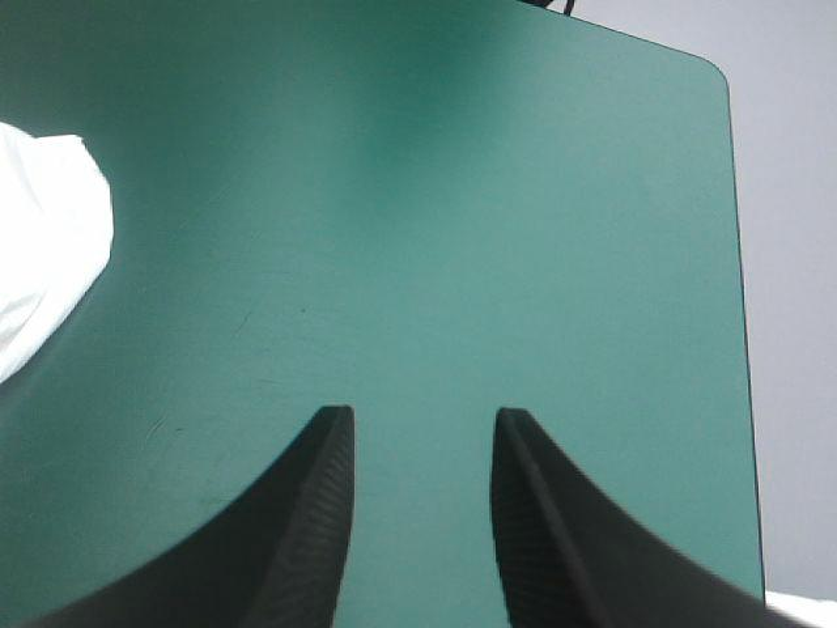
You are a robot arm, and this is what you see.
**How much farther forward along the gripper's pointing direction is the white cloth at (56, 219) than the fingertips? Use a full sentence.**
Along the tool axis, the white cloth at (56, 219) sits beyond the tool tip by 30.7 cm.

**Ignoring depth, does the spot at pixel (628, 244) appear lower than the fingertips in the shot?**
No.

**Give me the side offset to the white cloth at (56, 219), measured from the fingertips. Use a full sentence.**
The left/right gap between the gripper fingers and the white cloth at (56, 219) measures 23.7 cm to the left.

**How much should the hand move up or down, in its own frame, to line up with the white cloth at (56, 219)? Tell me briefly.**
It's 3.7 cm down.

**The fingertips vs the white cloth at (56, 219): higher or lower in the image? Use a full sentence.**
The fingertips are lower in the image.

